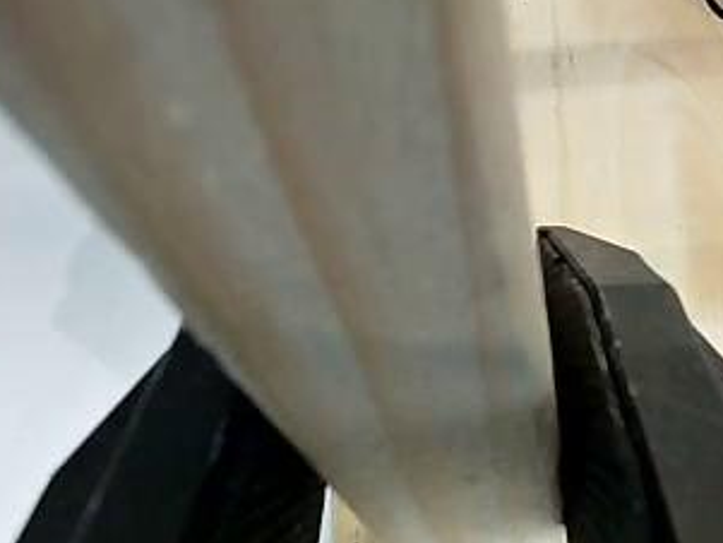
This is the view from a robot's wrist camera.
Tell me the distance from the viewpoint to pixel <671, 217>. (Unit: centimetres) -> 17 centimetres
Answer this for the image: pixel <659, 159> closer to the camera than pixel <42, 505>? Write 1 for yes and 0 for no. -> 0
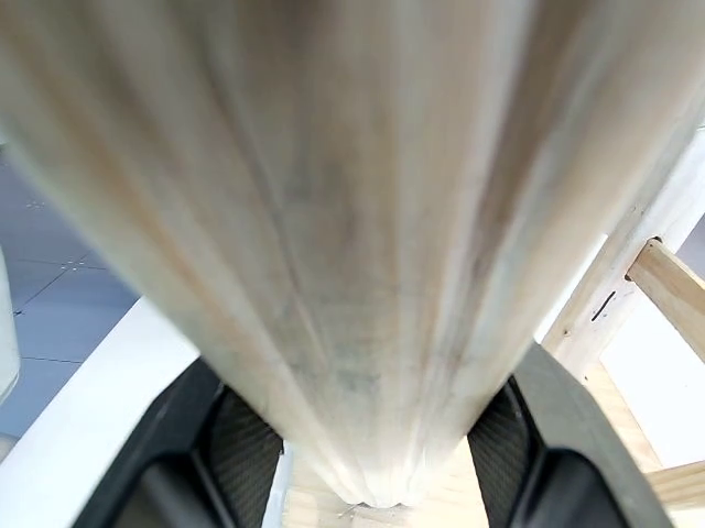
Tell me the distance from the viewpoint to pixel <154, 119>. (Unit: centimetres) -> 5 centimetres
